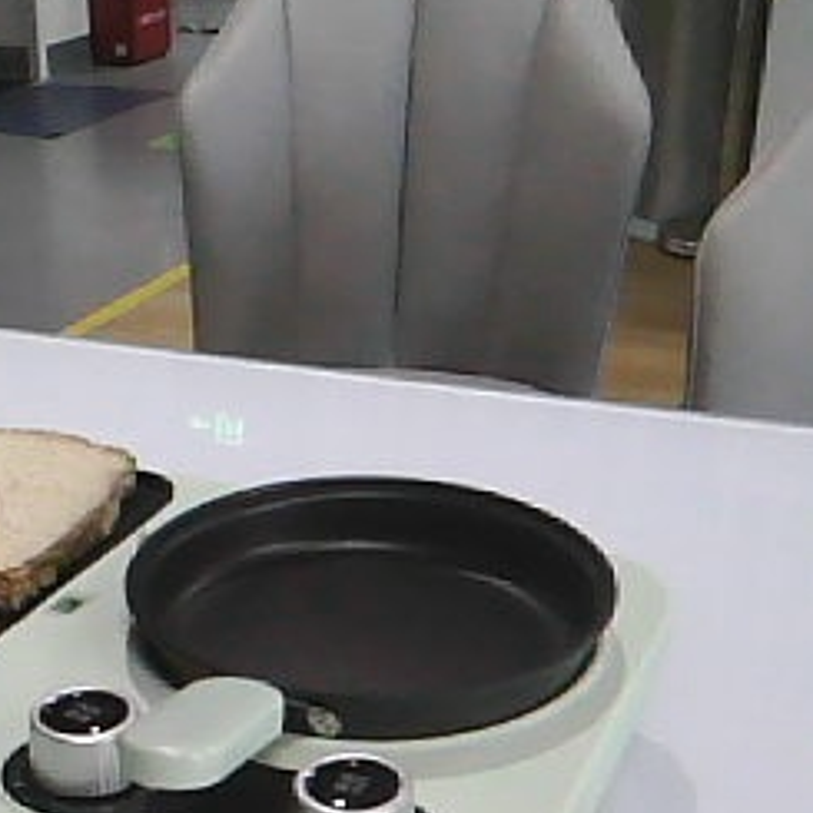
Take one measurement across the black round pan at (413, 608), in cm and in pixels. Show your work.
Actual span: about 15.6 cm
Edges: (131, 608), (612, 608)
Span in the image = 612 - 131 = 481 px
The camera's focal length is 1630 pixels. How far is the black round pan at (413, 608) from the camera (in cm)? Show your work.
Depth = focal length * actual span / span in the image = 1630 * 15.6 / 481 = 52.9 cm
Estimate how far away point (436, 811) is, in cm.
45.8
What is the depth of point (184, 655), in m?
0.51
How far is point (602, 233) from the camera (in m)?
1.66
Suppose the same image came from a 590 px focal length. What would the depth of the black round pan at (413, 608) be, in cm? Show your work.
Depth = focal length * actual span / span in the image = 590 * 15.6 / 481 = 19.1 cm
